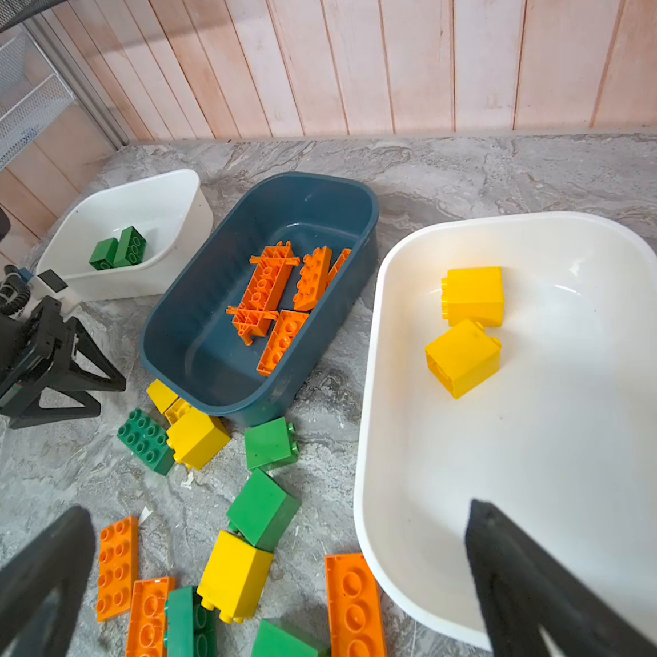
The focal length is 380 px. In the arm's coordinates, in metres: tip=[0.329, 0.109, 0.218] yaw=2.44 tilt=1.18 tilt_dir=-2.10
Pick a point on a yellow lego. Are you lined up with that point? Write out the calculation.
Yellow lego: at (235, 575)
Going straight down, the gripper lands at: (375, 580)
Gap right in the image ≈ -0.097 m
Gap up in the image ≈ 0.010 m
Image right, in the arm's axes = (cos(yaw), sin(yaw)) = (cos(2.44), sin(2.44)) = (-0.764, 0.645)
Image up, in the arm's axes = (-sin(yaw), cos(yaw)) = (-0.645, -0.764)
Move = gap right * image right + gap up * image up = -0.097 * (-0.764, 0.645) + 0.010 * (-0.645, -0.764) = (0.068, -0.070) m
Target = tip + move = (0.329, 0.109) + (0.068, -0.070) = (0.397, 0.039) m
Length of the move = sqrt(0.068^2 + (-0.070)^2) = 0.098 m
Lined up (within 0.02 m)? 0.098 >= 0.02, so no
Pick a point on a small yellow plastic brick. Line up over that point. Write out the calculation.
Small yellow plastic brick: at (464, 353)
Going straight down, the gripper lands at: (375, 580)
Gap right in the image ≈ 0.079 m
Gap up in the image ≈ 0.126 m
Image right, in the arm's axes = (cos(yaw), sin(yaw)) = (cos(2.44), sin(2.44)) = (-0.764, 0.645)
Image up, in the arm's axes = (-sin(yaw), cos(yaw)) = (-0.645, -0.764)
Move = gap right * image right + gap up * image up = 0.079 * (-0.764, 0.645) + 0.126 * (-0.645, -0.764) = (-0.142, -0.045) m
Target = tip + move = (0.329, 0.109) + (-0.142, -0.045) = (0.187, 0.064) m
Length of the move = sqrt((-0.142)^2 + (-0.045)^2) = 0.149 m
Lined up to begin with (within 0.02 m)? 0.149 >= 0.02, so no
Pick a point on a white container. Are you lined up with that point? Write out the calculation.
White container: at (585, 439)
Going straight down, the gripper lands at: (375, 580)
Gap right in the image ≈ 0.136 m
Gap up in the image ≈ 0.070 m
Image right, in the arm's axes = (cos(yaw), sin(yaw)) = (cos(2.44), sin(2.44)) = (-0.764, 0.645)
Image up, in the arm's axes = (-sin(yaw), cos(yaw)) = (-0.645, -0.764)
Move = gap right * image right + gap up * image up = 0.136 * (-0.764, 0.645) + 0.070 * (-0.645, -0.764) = (-0.149, 0.034) m
Target = tip + move = (0.329, 0.109) + (-0.149, 0.034) = (0.180, 0.143) m
Length of the move = sqrt((-0.149)^2 + 0.034^2) = 0.153 m
Lined up (within 0.02 m)? 0.153 >= 0.02, so no
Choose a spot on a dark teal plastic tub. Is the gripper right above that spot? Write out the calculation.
Dark teal plastic tub: at (311, 210)
Going straight down, the gripper lands at: (375, 580)
Gap right in the image ≈ -0.023 m
Gap up in the image ≈ 0.331 m
Image right, in the arm's axes = (cos(yaw), sin(yaw)) = (cos(2.44), sin(2.44)) = (-0.764, 0.645)
Image up, in the arm's axes = (-sin(yaw), cos(yaw)) = (-0.645, -0.764)
Move = gap right * image right + gap up * image up = -0.023 * (-0.764, 0.645) + 0.331 * (-0.645, -0.764) = (-0.196, -0.268) m
Target = tip + move = (0.329, 0.109) + (-0.196, -0.268) = (0.133, -0.159) m
Length of the move = sqrt((-0.196)^2 + (-0.268)^2) = 0.332 m
Lined up (within 0.02 m)? 0.332 >= 0.02, so no
